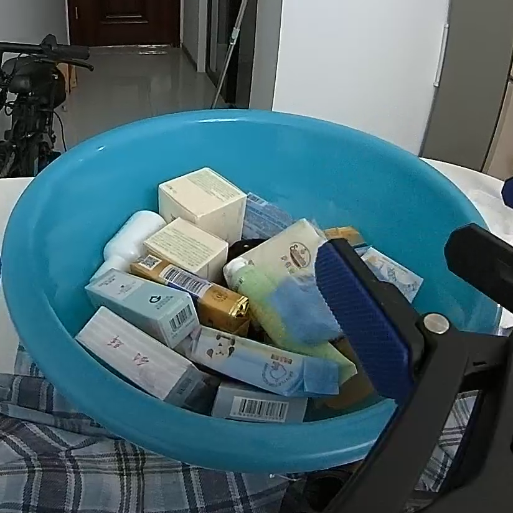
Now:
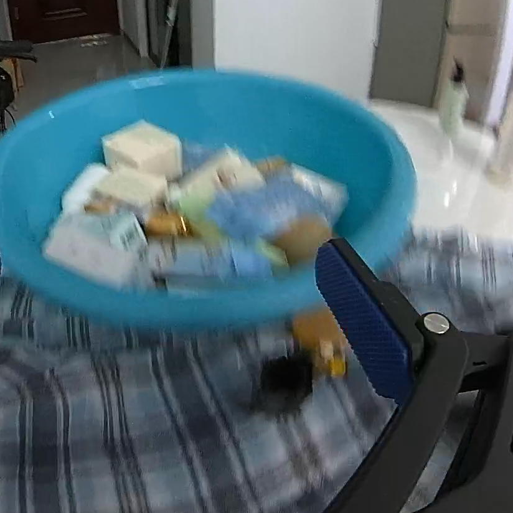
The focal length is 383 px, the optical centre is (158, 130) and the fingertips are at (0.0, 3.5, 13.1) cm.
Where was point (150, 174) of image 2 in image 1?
[209, 233]
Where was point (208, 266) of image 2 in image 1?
[271, 374]
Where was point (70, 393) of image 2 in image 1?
[86, 474]
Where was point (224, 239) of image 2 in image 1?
[288, 335]
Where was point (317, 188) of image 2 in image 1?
[391, 276]
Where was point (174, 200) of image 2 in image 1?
[235, 273]
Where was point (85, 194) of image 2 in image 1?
[133, 249]
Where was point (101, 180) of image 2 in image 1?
[152, 233]
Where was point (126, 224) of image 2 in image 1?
[179, 304]
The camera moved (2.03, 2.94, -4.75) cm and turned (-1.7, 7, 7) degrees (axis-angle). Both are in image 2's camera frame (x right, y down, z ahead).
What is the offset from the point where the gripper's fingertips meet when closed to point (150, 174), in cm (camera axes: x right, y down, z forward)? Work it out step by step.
Match in image 1: (209, 233)
Lens distortion: small
Corrected for the turn = (209, 233) rotated by (1.7, -7, -7) degrees = (173, 216)
Shift in y = 216 − 174 = 42 px
Pixels from centre = 216 − 130 = 86 px
Depth = (focal length × move down − pixels from centre × move ahead) ÷ shift = (383 × 2.94 − 86 × (-4.75)) ÷ 42 = (1126.02 − (-408.5)) ÷ 42 = 1534.52 ÷ 42 = 36.5 cm
Right of the camera = (x − centre x) × depth ÷ focal length = (150 − 158) × 36.5 ÷ 383 = -0.8 cm
Down from the camera = (y − centre y) × depth ÷ focal length = (174 − 130) × 36.5 ÷ 383 = 4.2 cm
From the fingertips = (right, down, depth) − fingertips = (-0.8, 4.2, 36.5) − (0.0, 3.5, 13.1) = (-0.8, 0.7, 23.4) cm
Would closing now pinch that exact spot? no
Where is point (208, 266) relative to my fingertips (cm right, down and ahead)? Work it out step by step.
Match in image 1: (271, 374)
Lens distortion: too large to triangulate
Estimated depth ≈ 20.6 cm
Right of the camera ≈ 2.9 cm
Down from the camera ≈ 7.7 cm
From the fingertips = (right, down, depth) − fingertips = (2.9, 7.7, 20.6) − (0.0, 3.5, 13.1) = (2.9, 4.2, 7.5) cm
Would closing now pinch that exact spot? no
